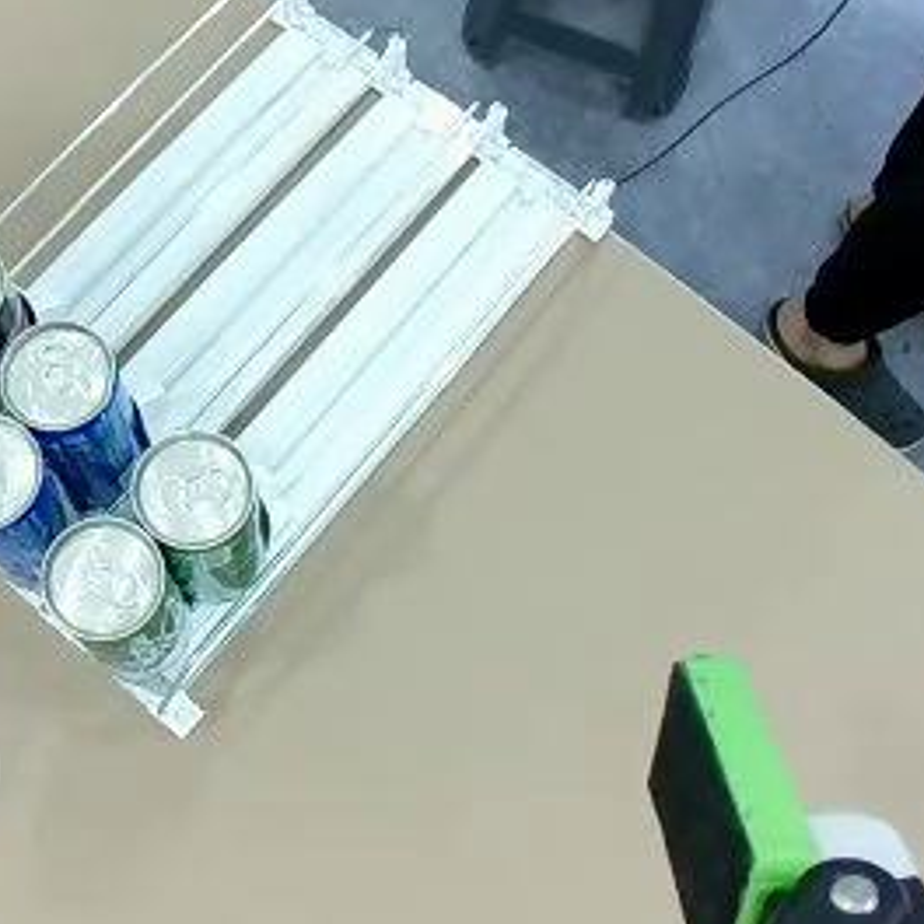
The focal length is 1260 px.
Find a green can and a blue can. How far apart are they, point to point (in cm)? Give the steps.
Green can: at (201, 505), depth ≈ 52.0 cm
Blue can: at (61, 369), depth ≈ 54.3 cm
Offset in the image plane ≈ 8.4 cm
Depth offset = 54.3 - 52.0 = 2.3 cm
Straight-line distance = sqrt(offset in the image plane^2 + depth offset^2) = sqrt(8.4^2 + 2.3^2) = 8.7 cm
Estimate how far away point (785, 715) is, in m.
0.61
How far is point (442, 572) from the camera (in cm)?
64.9
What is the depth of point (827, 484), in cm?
66.3
